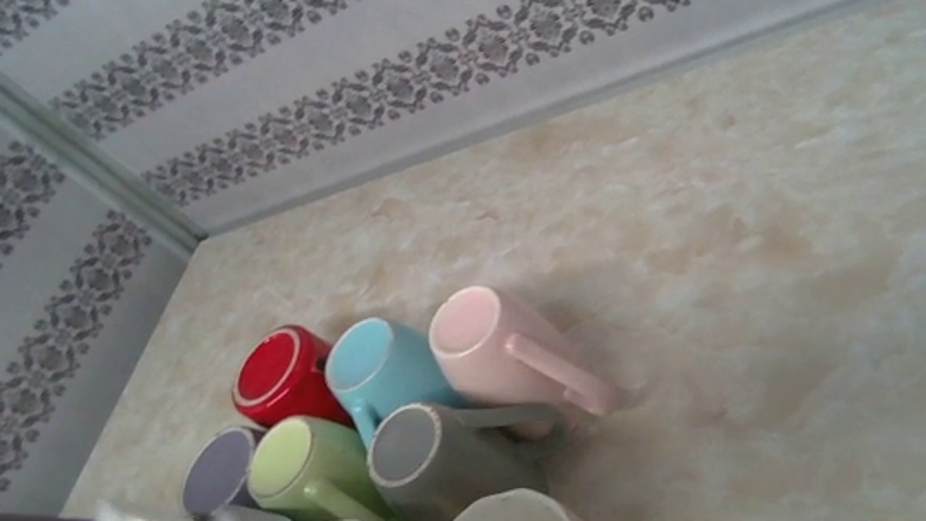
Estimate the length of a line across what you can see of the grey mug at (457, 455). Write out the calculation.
True size ≈ 12.1 cm
Opposite edges: (378, 490), (559, 412)
Size in the image = √((559 − 378)² + (490 − 412)²) = 197 px
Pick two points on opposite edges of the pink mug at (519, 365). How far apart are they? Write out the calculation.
True size ≈ 6.5 cm
Opposite edges: (485, 403), (554, 328)
Size in the image = √((554 − 485)² + (403 − 328)²) = 102 px
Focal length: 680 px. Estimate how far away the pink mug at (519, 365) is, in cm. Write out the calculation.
Depth = focal length × true size ÷ size in the image = 680 × 6.5 ÷ 102 = 43.3 cm
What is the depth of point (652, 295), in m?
0.486
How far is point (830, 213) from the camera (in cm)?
44.9
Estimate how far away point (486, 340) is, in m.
0.399
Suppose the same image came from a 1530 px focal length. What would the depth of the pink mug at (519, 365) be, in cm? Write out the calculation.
Depth = focal length × true size ÷ size in the image = 1530 × 6.5 ÷ 102 = 97.5 cm
